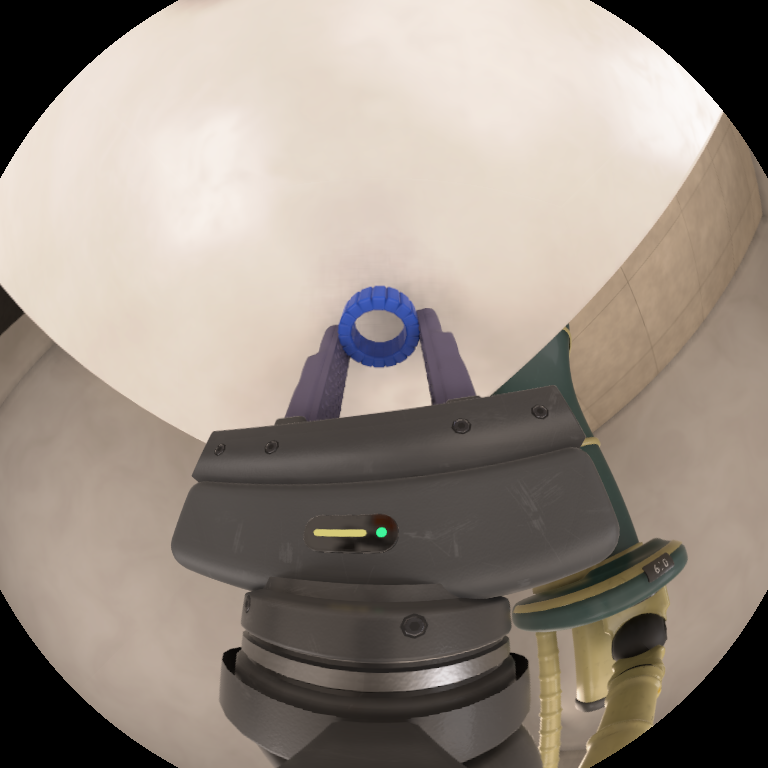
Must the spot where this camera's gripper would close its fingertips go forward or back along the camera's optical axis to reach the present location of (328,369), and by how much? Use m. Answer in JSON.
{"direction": "back", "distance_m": 0.036}

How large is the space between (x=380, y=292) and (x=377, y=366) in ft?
0.135

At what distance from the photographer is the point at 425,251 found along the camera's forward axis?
0.145 meters

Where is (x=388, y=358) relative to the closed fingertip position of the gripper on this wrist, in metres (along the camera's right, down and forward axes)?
(0.003, 0.017, -0.009)

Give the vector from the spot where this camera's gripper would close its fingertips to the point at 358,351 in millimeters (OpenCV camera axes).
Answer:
(-12, 13, -11)

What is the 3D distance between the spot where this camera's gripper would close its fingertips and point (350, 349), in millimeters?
24

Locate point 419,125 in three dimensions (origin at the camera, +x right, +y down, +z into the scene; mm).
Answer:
(19, -142, 93)

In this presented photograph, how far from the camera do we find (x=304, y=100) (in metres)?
0.079

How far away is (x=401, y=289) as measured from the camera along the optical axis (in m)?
0.162

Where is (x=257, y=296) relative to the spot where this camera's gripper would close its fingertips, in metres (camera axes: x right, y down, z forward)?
(-0.088, -0.031, 0.014)

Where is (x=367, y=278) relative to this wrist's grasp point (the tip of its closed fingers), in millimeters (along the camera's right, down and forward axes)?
(-9, -36, 8)

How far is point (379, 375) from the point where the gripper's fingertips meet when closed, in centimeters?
6.4

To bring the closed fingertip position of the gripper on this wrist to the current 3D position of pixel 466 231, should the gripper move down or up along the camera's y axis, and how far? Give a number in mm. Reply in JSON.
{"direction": "up", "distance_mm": 62}

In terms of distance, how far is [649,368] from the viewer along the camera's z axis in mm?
1093

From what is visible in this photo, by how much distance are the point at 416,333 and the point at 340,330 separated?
0.038 meters

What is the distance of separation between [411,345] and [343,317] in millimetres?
38

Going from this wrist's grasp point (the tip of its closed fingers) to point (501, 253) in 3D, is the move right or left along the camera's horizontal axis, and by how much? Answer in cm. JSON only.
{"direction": "right", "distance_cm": 7.6}

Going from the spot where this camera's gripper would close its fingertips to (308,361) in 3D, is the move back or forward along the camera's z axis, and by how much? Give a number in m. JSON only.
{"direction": "back", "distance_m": 0.029}

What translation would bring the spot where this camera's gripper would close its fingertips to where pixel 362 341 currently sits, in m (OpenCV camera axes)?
(-0.011, 0.007, -0.003)

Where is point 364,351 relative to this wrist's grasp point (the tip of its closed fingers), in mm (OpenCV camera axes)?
(-10, 13, -8)
